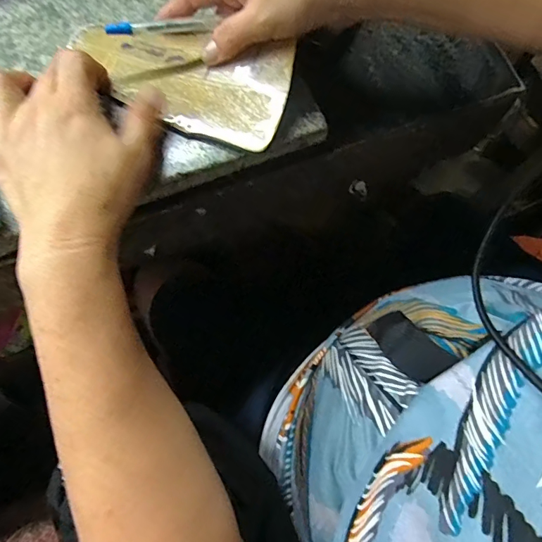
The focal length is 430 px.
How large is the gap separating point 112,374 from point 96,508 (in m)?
0.065

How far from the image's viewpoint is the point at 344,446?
31.4cm

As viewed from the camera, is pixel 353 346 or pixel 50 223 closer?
pixel 50 223

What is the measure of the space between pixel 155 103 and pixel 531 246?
0.793 m

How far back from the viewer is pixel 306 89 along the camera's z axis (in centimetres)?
32.4

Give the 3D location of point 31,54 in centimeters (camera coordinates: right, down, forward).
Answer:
(-17.8, -16.1, 31.8)

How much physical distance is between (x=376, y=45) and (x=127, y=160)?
0.786 feet

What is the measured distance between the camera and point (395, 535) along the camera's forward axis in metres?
0.185

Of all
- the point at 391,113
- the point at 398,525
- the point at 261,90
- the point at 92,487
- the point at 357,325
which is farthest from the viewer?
the point at 357,325

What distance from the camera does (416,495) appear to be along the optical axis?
0.204m

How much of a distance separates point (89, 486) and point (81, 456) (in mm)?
15

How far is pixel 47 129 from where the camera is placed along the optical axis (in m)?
0.244

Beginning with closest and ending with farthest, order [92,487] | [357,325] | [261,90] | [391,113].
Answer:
[92,487] → [261,90] → [391,113] → [357,325]

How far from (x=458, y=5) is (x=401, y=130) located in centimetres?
9.2

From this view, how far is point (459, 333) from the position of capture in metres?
0.313

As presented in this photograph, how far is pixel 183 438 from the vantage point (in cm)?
24.6

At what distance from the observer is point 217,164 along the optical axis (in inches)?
11.74

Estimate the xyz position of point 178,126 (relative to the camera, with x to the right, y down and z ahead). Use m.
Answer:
(-0.065, -0.102, 0.301)

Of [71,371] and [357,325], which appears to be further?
[357,325]

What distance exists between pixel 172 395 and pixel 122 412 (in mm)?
41

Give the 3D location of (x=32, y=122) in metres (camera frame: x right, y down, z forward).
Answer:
(-0.139, -0.086, 0.249)

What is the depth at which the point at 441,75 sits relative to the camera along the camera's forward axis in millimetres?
357

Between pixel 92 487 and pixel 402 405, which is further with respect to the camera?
pixel 402 405
